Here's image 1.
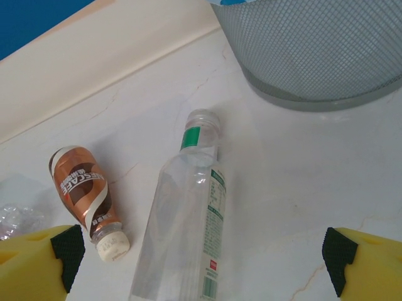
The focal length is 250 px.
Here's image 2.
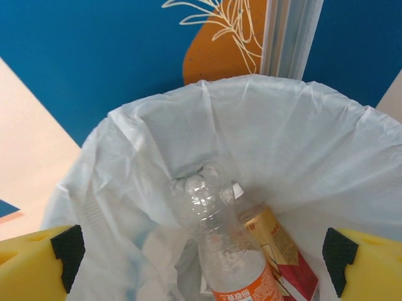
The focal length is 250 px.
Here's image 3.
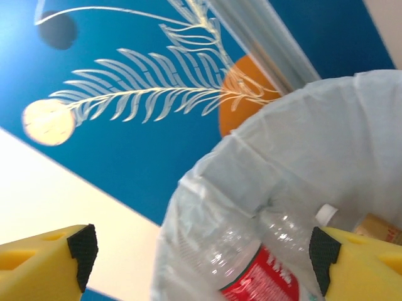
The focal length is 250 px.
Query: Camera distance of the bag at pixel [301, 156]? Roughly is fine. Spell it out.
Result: Two hundred seventy-three millimetres
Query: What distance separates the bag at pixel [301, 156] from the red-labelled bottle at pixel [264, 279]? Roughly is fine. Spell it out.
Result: One hundred thirty-three millimetres
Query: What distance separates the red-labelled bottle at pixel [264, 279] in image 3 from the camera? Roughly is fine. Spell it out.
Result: Two hundred twenty millimetres
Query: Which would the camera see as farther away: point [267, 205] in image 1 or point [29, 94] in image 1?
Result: Point [29, 94] in image 1
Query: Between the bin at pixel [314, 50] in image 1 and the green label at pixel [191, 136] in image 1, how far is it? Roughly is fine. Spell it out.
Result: One hundred thirty-nine millimetres
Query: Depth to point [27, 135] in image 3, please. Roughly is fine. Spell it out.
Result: Two hundred sixty-one millimetres
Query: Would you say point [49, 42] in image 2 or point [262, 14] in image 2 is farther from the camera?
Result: Point [262, 14] in image 2
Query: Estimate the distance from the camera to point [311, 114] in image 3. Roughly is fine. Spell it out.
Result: Two hundred forty-one millimetres
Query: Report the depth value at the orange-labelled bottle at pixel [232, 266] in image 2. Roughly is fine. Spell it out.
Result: Two hundred fifty-three millimetres
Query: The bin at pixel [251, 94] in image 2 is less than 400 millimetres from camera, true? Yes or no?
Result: Yes
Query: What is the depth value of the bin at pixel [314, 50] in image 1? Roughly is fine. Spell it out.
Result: Two hundred millimetres
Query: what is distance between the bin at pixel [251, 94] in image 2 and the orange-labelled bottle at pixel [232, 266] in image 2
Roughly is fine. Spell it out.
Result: One hundred seventy-four millimetres
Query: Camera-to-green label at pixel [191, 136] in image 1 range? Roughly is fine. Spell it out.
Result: Two hundred sixty-six millimetres
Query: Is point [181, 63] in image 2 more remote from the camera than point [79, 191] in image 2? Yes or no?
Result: Yes
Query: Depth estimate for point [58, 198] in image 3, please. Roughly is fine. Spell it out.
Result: Two hundred eighty-nine millimetres
